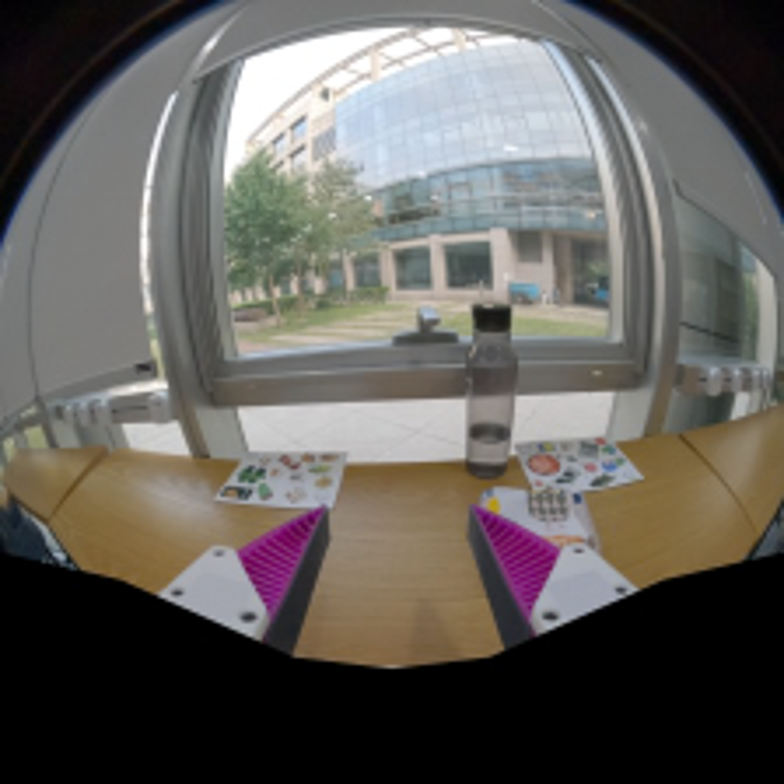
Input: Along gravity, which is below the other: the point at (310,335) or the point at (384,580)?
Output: The point at (384,580).
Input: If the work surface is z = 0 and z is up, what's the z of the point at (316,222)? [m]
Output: 0.410 m.
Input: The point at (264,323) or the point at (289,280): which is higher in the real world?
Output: The point at (289,280).
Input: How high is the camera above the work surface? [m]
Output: 0.295 m.
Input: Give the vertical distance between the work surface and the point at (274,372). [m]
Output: 0.147 m.
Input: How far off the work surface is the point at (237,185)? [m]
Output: 0.541 m.
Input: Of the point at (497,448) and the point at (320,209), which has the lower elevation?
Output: The point at (497,448).
